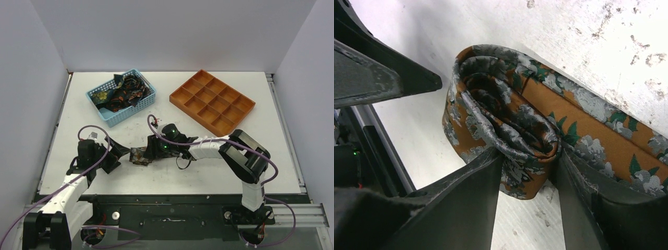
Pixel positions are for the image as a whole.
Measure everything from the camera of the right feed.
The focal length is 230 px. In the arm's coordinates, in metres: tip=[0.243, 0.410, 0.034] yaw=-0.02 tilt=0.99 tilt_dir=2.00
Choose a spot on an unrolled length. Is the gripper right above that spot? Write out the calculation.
Unrolled length: pixel (626, 156)
Going straight down, the gripper lands at: (528, 152)
Error right in the picture ≈ 0.059 m
Error up in the picture ≈ 0.001 m
Picture right, in the arm's axes = (cos(yaw), sin(yaw)) = (cos(-0.02), sin(-0.02)) = (1.000, -0.020)
Picture up, in the arm's axes = (-sin(yaw), cos(yaw)) = (0.020, 1.000)
Move = error right * picture right + error up * picture up = 0.059 * (1.000, -0.020) + 0.001 * (0.020, 1.000) = (0.059, 0.000) m
New position = tip + move = (0.243, 0.410) + (0.059, 0.000) = (0.302, 0.410) m
Length of the move = sqrt(0.059^2 + 0.000^2) = 0.059 m
Lined up (within 0.02 m)? 0.059 >= 0.02, so no
